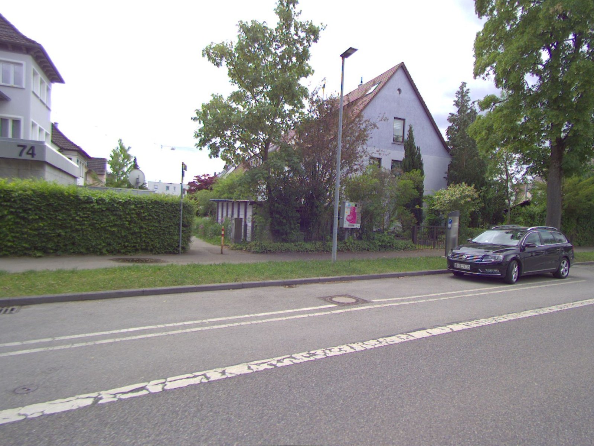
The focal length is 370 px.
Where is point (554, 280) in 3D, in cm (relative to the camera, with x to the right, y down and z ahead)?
(700, 150, 1000)

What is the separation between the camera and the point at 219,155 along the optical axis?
1530cm

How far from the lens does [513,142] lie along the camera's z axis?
53.8ft

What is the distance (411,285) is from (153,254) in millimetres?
7457

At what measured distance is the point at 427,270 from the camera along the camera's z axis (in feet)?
36.2

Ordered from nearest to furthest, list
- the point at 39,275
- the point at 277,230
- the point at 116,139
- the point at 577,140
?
the point at 39,275, the point at 277,230, the point at 577,140, the point at 116,139

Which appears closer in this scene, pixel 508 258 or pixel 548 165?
pixel 508 258

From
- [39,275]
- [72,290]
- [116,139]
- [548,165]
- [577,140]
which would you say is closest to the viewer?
[72,290]

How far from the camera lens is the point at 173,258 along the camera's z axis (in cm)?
1031

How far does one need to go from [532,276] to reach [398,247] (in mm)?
6422

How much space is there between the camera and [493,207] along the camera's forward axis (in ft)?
95.3

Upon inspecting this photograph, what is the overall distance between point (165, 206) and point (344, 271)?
6.00 meters

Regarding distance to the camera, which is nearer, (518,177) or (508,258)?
(508,258)

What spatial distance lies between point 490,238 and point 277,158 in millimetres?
7528

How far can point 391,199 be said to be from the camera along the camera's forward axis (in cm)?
1770

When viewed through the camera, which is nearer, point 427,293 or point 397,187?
point 427,293

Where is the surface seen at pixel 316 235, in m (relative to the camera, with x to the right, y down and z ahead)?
(0.84, 0.52, 15.51)

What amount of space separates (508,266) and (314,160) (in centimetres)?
750

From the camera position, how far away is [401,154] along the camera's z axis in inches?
908

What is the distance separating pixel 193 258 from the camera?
414 inches

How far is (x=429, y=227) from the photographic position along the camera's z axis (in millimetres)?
20957

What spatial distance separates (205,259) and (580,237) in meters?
27.5

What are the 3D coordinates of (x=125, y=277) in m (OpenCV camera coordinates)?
(-3.47, 1.06, 7.36)
